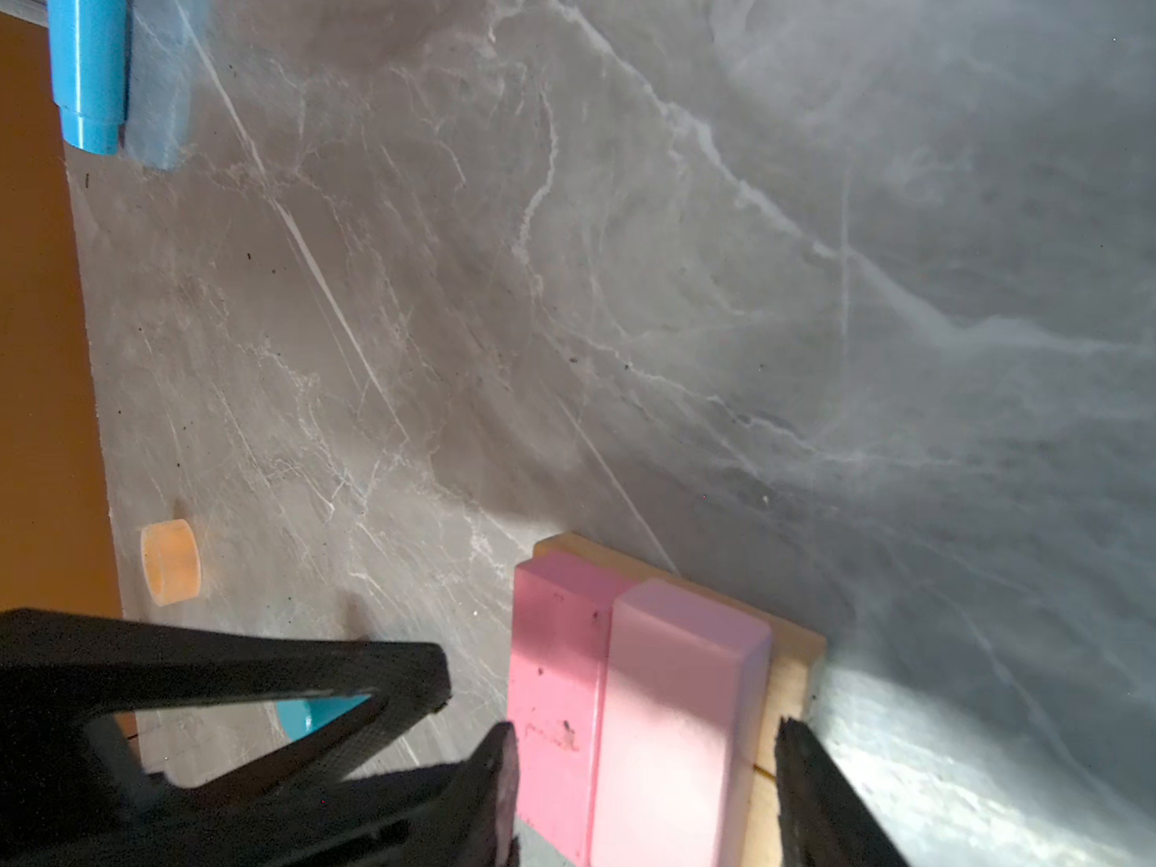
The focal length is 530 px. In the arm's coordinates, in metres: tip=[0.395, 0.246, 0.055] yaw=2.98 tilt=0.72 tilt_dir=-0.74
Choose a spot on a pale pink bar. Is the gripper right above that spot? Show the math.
Pale pink bar: pixel (689, 653)
Spot straight below the gripper: (669, 724)
Gap right in the image ~ 0.005 m
Gap up in the image ~ 0.014 m
Image right, in the arm's axes = (cos(yaw), sin(yaw)) = (cos(2.98), sin(2.98)) = (-0.987, 0.161)
Image up, in the arm's axes = (-sin(yaw), cos(yaw)) = (-0.161, -0.987)
Move = gap right * image right + gap up * image up = 0.005 * (-0.987, 0.161) + 0.014 * (-0.161, -0.987) = (-0.007, -0.013) m
Target = tip + move = (0.395, 0.246) + (-0.007, -0.013) = (0.388, 0.233) m
Distance to move = sqrt((-0.007)**2 + (-0.013)**2) = 0.015 m
Lined up (within 0.02 m)? 0.015 < 0.02, so yes
